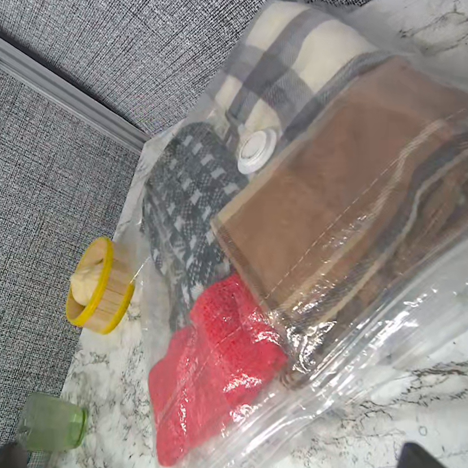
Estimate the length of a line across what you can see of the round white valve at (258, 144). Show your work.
Actual size ≈ 5.1 cm
Opposite edges: (246, 174), (265, 128)
Size in pixels = √((265 - 246)² + (174 - 128)²) = 50 px
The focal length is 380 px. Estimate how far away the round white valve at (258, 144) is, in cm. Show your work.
Distance from the camera = focal length × actual size / size in pixels = 380 × 5.1 / 50 = 38.8 cm
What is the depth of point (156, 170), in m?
0.601
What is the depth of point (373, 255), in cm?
27.3
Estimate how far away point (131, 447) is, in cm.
52.9
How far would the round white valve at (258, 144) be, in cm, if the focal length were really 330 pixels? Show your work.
Distance from the camera = focal length × actual size / size in pixels = 330 × 5.1 / 50 = 33.7 cm
